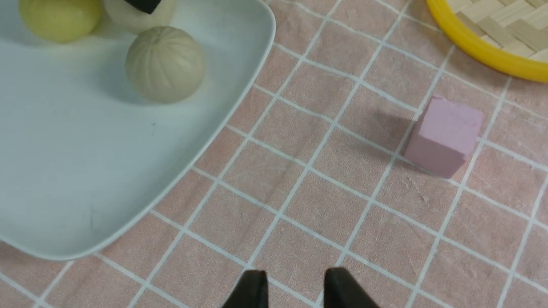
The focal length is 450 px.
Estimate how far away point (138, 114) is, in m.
0.325
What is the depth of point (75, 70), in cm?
33.9
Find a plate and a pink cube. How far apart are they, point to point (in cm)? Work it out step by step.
Plate: at (68, 154), depth ≈ 31.2 cm
Pink cube: at (441, 145), depth ≈ 28.5 cm
Gap across the image ≈ 24.5 cm
Depth gap = 31.2 - 28.5 = 2.7 cm
Straight-line distance = sqrt(gap across the image^2 + depth gap^2) = sqrt(24.5^2 + 2.7^2) = 24.6 cm
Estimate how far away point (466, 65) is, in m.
0.351
